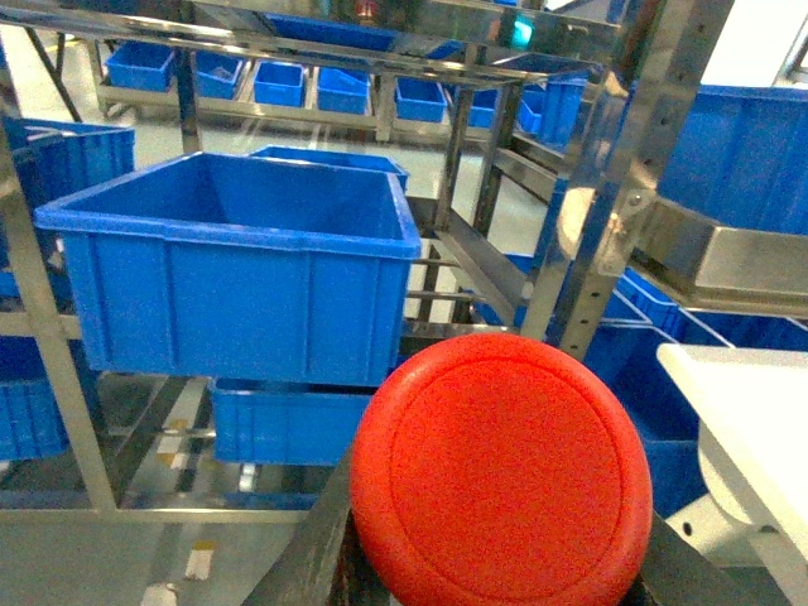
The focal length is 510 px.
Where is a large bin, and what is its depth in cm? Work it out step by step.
Position in the image: (241, 291)
Edges: (65, 256), (407, 278)
Span in pixels = √((407 − 65)² + (278 − 256)²) = 343 px
Physical span ≈ 32.5 cm
Distance = focal length × physical span ÷ span in pixels = 510 × 32.5 ÷ 343 = 48.3 cm
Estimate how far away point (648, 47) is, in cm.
59.4
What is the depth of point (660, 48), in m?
0.586
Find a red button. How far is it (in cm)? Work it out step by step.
Position in the image: (504, 474)
Edges: (350, 469), (648, 469)
Span in pixels = 648 − 350 = 298 px
Physical span ≈ 3.9 cm
Distance = focal length × physical span ÷ span in pixels = 510 × 3.9 ÷ 298 = 6.7 cm
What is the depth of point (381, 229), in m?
0.875
